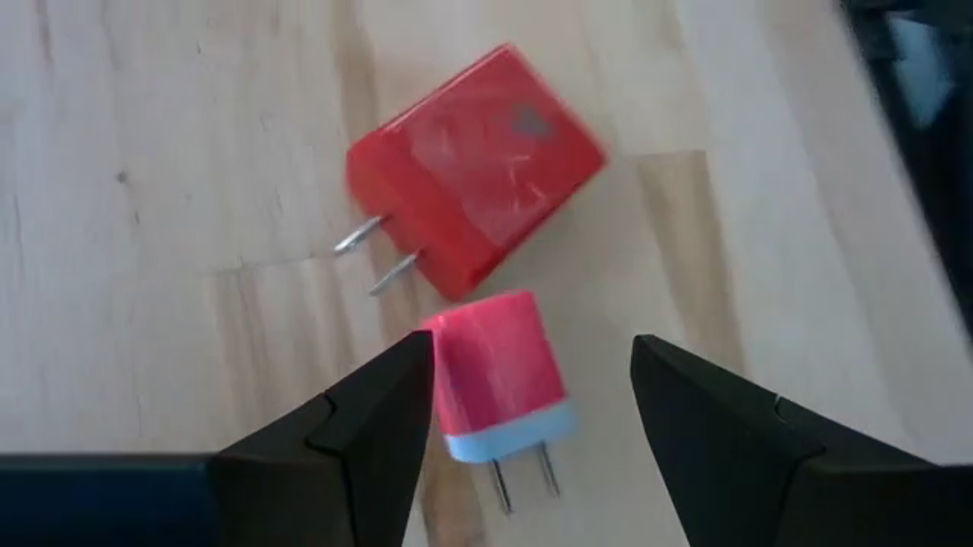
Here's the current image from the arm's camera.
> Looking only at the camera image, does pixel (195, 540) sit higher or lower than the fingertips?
lower
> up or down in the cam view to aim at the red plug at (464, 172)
up
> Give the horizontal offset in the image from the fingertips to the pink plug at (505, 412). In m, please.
0.006 to the left
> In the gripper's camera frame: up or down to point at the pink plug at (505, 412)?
down
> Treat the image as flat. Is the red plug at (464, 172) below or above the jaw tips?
above
